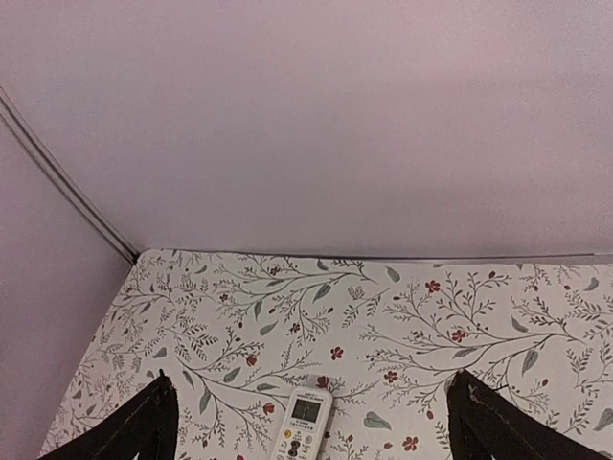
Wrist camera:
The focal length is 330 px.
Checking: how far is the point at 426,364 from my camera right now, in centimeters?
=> 32.8 centimeters.
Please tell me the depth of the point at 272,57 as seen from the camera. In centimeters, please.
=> Looks like 28.1 centimeters.
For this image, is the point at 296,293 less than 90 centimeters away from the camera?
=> Yes
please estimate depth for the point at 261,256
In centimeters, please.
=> Depth: 53.6 centimeters.
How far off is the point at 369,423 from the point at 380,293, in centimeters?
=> I get 16.7 centimeters.
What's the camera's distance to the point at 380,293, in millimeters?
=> That's 413 millimeters.
